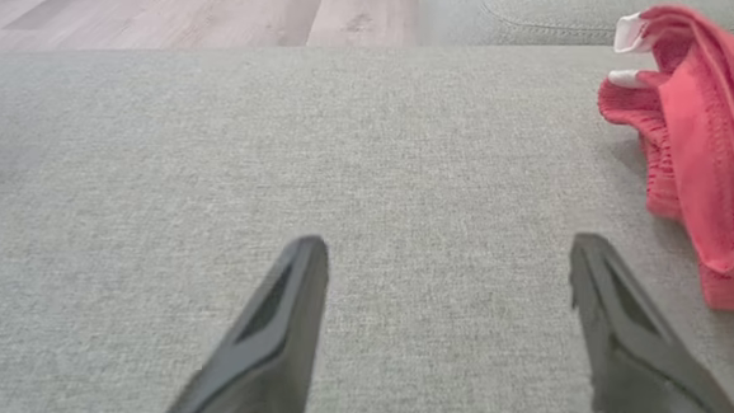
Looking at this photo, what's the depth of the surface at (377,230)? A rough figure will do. Looking through the camera, the surface at (377,230) is about 23 cm away.
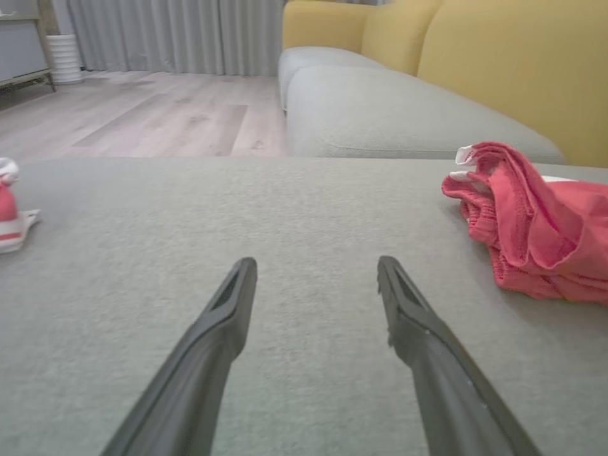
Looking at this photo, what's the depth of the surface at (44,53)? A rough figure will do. Looking through the camera, the surface at (44,53) is about 220 cm away.
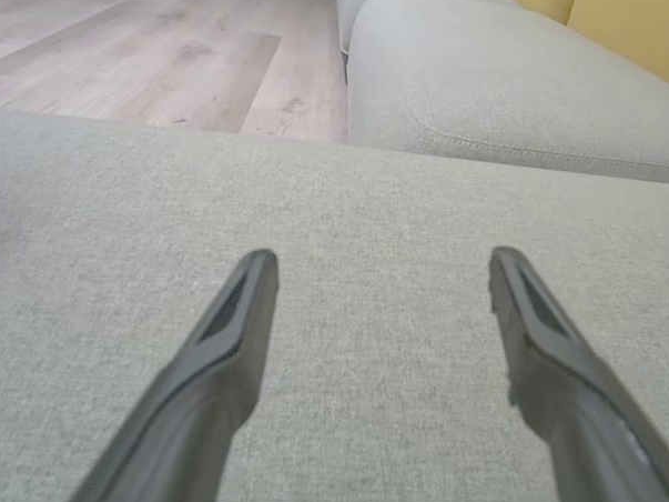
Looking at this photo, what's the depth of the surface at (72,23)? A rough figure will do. Looking through the camera, the surface at (72,23) is about 197 cm away.
